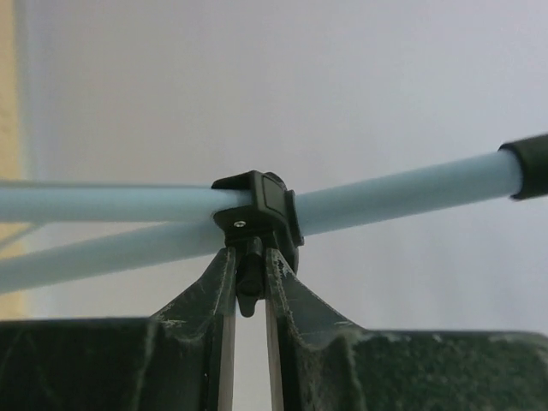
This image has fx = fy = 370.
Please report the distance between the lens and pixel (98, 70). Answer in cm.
Around 44.9 cm.
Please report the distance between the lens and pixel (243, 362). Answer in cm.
Around 36.1 cm.
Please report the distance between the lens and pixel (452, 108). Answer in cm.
Around 38.0 cm.
